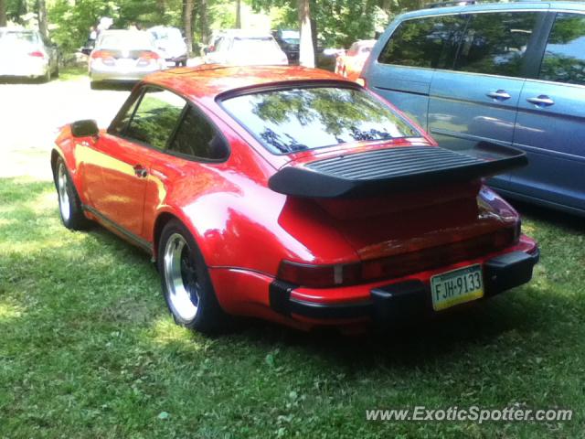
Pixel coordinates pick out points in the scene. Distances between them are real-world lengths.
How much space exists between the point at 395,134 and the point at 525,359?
141 centimetres

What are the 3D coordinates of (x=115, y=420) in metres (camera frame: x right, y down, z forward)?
(-0.76, 0.87, 2.87)

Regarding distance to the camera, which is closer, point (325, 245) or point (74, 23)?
point (325, 245)

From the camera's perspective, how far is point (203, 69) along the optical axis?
176 inches

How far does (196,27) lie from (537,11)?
1622 inches

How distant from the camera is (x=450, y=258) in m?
3.16

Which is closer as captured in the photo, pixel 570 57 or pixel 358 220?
pixel 358 220

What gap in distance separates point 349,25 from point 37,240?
2494 cm

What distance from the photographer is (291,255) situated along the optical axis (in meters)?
2.93

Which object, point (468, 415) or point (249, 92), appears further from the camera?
point (249, 92)

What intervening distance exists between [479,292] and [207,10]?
3581 cm

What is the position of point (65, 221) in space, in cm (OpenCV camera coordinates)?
(-193, 2, 563)

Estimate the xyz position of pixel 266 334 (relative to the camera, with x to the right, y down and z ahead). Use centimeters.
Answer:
(-14, 63, 363)

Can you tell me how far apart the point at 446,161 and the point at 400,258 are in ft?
1.78

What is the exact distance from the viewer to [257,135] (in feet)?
11.5

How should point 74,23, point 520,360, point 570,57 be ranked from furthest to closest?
1. point 74,23
2. point 570,57
3. point 520,360

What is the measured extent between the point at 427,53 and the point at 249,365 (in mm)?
4051

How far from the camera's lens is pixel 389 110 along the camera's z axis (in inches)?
163

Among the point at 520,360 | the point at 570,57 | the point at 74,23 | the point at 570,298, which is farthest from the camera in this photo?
the point at 74,23

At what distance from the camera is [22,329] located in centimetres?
373

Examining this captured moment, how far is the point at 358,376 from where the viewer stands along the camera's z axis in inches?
125

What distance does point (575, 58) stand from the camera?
501 centimetres

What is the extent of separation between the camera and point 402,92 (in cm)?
638
